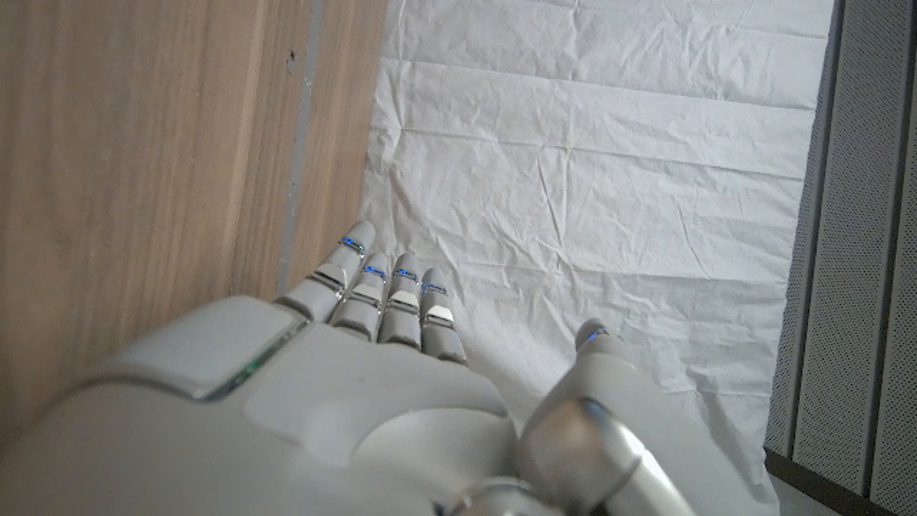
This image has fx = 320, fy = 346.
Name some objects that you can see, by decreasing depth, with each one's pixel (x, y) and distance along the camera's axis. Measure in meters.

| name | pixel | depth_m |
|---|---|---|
| dark gray perforated panel | [778, 437] | 1.201 |
| white fabric sheet | [636, 166] | 0.574 |
| wooden panel | [350, 36] | 0.370 |

